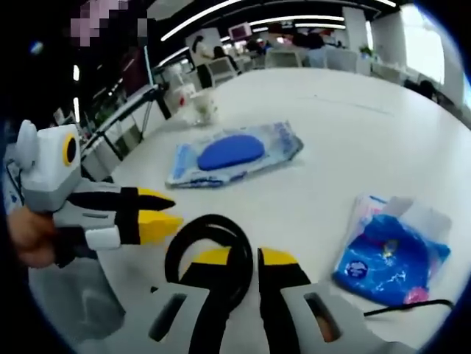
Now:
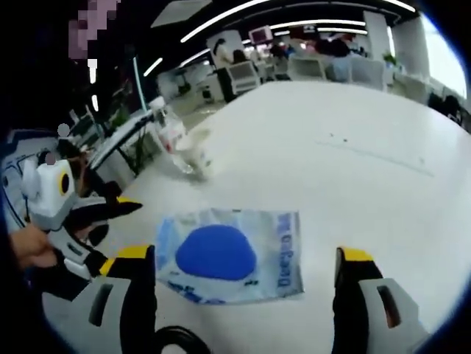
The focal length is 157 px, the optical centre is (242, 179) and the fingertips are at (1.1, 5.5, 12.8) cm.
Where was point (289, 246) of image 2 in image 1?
[285, 131]
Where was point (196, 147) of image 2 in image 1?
[207, 94]
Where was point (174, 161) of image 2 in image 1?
[184, 115]
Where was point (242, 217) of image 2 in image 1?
[247, 130]
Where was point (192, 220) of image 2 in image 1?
[208, 140]
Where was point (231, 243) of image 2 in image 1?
[243, 141]
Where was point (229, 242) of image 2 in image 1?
[241, 141]
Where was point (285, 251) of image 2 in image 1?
[283, 134]
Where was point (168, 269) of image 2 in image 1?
[190, 172]
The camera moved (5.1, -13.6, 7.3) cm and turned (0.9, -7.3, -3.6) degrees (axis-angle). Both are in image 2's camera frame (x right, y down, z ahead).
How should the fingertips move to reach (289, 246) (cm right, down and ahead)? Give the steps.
Same point in image 1: (285, 131)
Lens distortion: too large to triangulate
Estimated depth ≈ 14.9 cm
Right of the camera ≈ 4.9 cm
Down from the camera ≈ 7.0 cm
From the fingertips = (right, down, depth) − fingertips = (4.9, 7.0, 14.9) − (1.1, 5.5, 12.8) = (3.8, 1.5, 2.1) cm
If I closed now, would that point be between the fingertips? no
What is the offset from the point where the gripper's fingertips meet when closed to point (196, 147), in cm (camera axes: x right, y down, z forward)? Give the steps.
Same point in image 1: (207, 94)
Lens distortion: too large to triangulate
Estimated depth ≈ 24.5 cm
Right of the camera ≈ -7.7 cm
Down from the camera ≈ -5.4 cm
From the fingertips = (right, down, depth) − fingertips = (-7.7, -5.4, 24.5) − (1.1, 5.5, 12.8) = (-8.8, -10.9, 11.7) cm
If I closed now, would that point be between the fingertips? no
